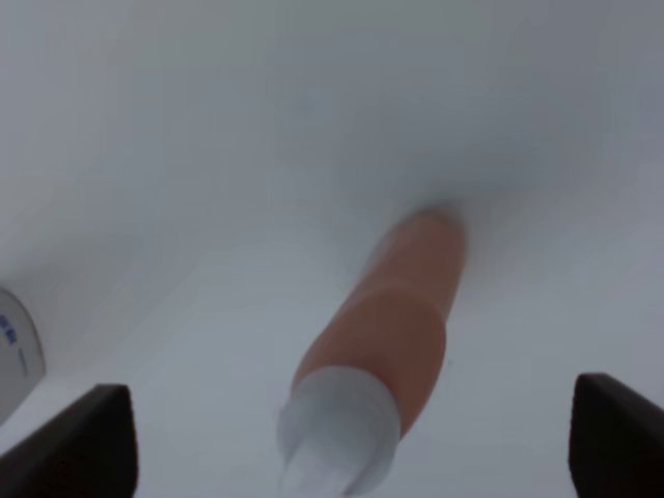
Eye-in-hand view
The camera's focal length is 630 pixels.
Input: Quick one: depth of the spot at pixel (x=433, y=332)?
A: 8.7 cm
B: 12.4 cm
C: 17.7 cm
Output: C: 17.7 cm
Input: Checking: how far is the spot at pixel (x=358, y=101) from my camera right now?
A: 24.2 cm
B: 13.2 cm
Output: A: 24.2 cm
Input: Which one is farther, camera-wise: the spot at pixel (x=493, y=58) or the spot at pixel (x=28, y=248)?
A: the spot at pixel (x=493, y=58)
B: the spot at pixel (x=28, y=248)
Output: B: the spot at pixel (x=28, y=248)
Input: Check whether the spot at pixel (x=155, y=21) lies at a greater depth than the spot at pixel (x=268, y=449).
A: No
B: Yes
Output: A: No
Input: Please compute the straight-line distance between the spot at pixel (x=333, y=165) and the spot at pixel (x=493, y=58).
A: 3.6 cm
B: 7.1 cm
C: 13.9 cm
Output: B: 7.1 cm
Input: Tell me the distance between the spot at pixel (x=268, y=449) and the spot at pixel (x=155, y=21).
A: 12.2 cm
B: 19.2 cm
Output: B: 19.2 cm
